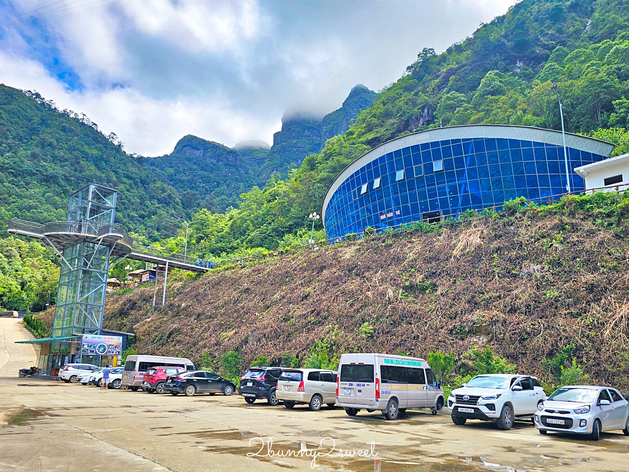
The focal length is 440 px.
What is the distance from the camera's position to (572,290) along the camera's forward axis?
20.4 m

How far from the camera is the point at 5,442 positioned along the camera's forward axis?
8.19m

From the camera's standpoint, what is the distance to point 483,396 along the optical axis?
12.8 meters

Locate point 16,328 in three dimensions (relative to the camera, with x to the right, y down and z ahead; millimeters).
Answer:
(-42631, 13261, 62635)

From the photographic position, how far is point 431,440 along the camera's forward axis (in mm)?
10002

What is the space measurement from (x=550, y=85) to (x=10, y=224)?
66.0m

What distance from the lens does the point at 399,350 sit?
22.4m

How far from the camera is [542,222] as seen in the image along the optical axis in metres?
25.8

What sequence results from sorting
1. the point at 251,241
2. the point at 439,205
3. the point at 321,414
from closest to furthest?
1. the point at 321,414
2. the point at 439,205
3. the point at 251,241

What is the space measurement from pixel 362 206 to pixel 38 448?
138 feet

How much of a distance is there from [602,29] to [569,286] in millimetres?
75519

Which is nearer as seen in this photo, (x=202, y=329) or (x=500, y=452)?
(x=500, y=452)

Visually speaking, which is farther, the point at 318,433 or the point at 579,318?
the point at 579,318

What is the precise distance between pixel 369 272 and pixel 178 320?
18622 mm

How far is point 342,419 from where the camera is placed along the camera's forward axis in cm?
1407

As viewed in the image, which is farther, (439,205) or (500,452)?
(439,205)

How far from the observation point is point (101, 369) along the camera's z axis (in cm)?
3040

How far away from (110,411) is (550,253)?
21.7 metres

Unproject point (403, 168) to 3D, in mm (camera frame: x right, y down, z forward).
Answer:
(8892, -6694, 43723)

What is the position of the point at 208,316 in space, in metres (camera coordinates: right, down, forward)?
(-8.75, 6.68, 36.25)

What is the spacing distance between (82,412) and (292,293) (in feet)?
65.6

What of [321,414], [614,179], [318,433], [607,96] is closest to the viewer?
[318,433]

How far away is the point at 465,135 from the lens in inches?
1616
